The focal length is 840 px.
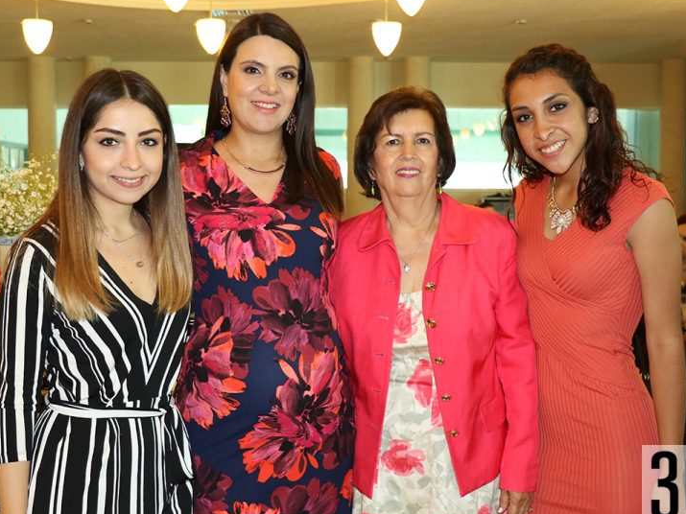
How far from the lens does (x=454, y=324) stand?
2.29 m

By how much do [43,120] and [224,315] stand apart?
36.2 feet

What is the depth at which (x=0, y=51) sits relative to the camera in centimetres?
1165

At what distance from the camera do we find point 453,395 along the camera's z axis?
225cm

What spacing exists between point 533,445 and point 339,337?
62cm

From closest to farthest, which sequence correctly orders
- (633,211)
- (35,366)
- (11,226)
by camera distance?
(35,366) → (633,211) → (11,226)

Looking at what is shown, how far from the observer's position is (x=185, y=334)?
2.08 m

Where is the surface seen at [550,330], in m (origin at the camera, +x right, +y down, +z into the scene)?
(0.57, 0.20, 2.32)

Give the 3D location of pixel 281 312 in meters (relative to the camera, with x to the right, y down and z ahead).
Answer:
(-0.16, 0.15, 2.23)

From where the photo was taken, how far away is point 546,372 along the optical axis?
2.34 metres

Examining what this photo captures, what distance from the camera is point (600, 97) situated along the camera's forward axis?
230 centimetres

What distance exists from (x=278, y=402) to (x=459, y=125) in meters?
11.8

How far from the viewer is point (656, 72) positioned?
12876 mm

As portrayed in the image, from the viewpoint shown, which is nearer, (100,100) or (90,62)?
(100,100)

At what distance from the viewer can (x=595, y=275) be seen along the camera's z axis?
7.34 feet

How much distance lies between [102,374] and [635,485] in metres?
1.42

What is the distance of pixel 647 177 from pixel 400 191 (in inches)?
26.7

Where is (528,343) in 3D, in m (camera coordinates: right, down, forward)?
(0.52, 0.24, 2.33)

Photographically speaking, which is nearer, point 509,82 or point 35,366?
point 35,366

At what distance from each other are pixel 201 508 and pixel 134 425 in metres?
0.39

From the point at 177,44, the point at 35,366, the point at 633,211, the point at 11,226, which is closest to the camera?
the point at 35,366

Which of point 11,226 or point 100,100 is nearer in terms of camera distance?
point 100,100

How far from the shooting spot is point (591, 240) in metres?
2.26
